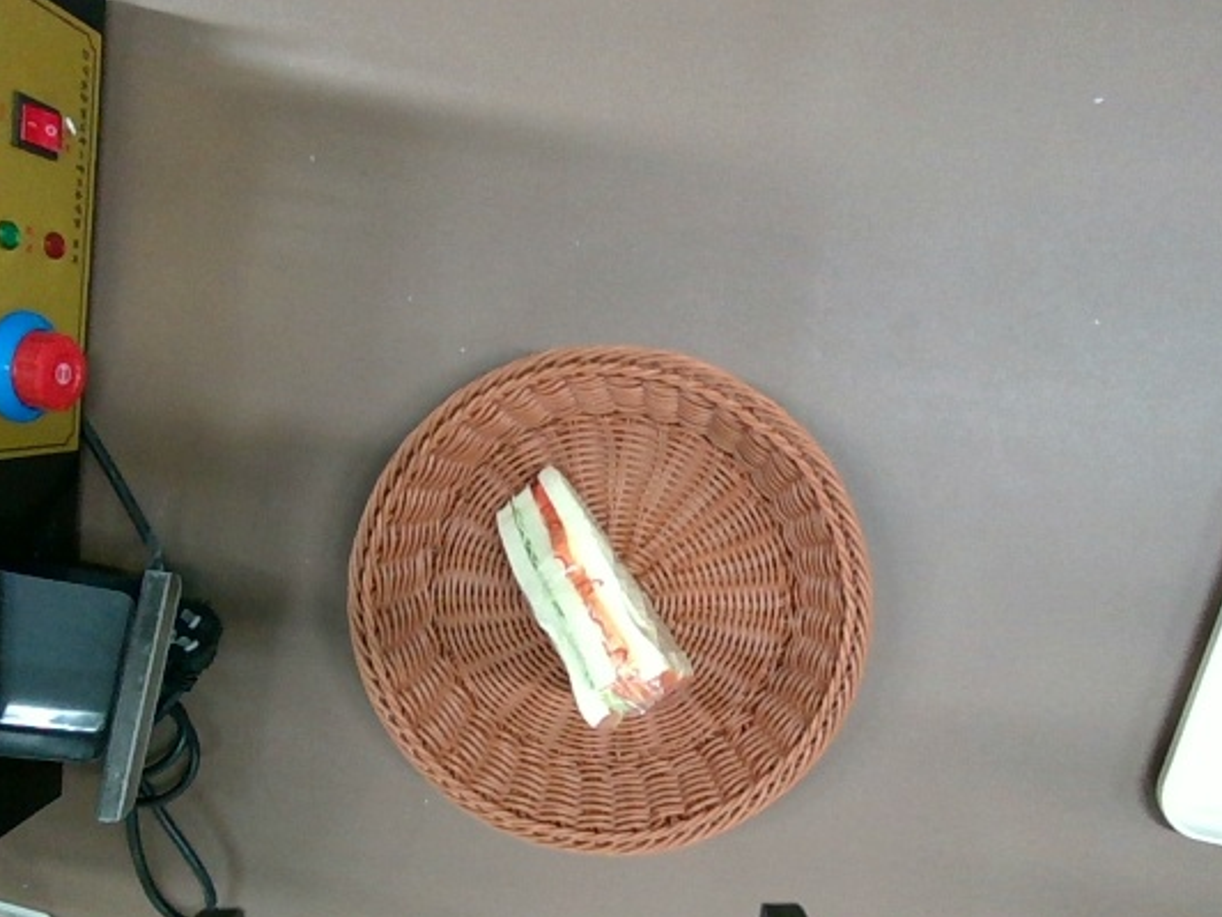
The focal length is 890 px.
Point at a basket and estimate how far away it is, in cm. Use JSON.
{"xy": [775, 488], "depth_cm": 51.4}
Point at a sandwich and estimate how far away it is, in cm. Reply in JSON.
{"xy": [591, 605], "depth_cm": 45.2}
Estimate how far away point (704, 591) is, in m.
0.54
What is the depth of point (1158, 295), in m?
0.51
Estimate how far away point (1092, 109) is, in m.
0.50
